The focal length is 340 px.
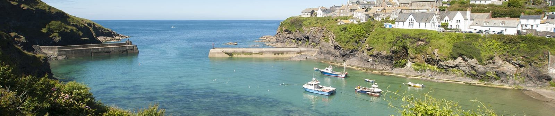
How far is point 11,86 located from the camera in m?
21.0

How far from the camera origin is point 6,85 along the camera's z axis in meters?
20.9

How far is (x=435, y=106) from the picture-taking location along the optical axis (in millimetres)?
15867

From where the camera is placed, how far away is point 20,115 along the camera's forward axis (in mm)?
17031

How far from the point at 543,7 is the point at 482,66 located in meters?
32.5

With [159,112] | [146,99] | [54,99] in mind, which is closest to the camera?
[54,99]

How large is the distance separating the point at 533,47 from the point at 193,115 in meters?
49.8

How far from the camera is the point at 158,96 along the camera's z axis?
43406 mm

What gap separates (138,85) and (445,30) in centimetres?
5626

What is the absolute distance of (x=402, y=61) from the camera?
62375 millimetres

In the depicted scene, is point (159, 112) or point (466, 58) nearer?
point (159, 112)

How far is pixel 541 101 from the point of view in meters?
42.2

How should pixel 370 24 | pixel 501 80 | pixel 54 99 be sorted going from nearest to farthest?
pixel 54 99, pixel 501 80, pixel 370 24

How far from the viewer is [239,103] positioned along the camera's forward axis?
40.9m

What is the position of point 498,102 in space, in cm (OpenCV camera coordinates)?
(2694, 541, 4178)

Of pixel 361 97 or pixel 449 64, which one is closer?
pixel 361 97

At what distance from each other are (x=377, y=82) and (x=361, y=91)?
8.07m

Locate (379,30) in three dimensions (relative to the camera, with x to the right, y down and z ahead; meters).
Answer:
(20.80, -5.53, 70.06)

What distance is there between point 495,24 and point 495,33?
231 inches

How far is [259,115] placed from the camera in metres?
36.7

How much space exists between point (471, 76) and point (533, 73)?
786 centimetres

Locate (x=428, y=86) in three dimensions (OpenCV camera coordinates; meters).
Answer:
(22.42, 4.16, 50.78)

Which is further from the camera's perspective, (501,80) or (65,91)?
(501,80)
